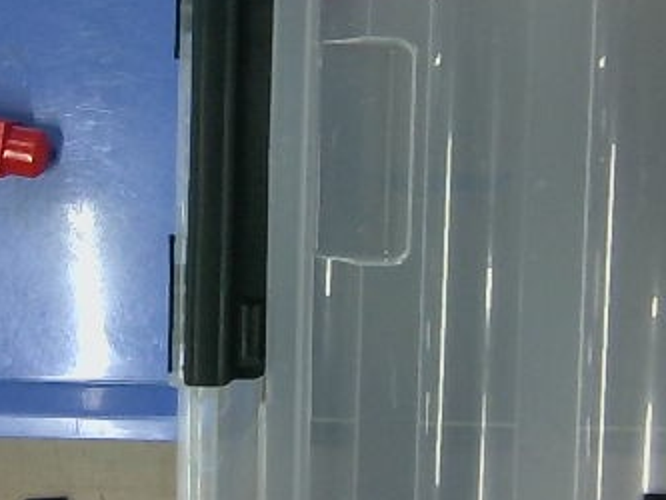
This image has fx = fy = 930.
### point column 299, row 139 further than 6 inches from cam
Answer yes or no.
Yes

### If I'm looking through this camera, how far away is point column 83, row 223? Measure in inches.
20.2 inches

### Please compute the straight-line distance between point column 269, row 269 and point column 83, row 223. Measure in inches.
7.7 inches

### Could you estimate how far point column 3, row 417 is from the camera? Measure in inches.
19.8 inches

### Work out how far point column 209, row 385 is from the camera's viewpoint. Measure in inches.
13.7 inches

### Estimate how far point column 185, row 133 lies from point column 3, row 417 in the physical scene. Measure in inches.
9.5 inches

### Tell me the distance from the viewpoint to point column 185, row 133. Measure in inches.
13.6 inches

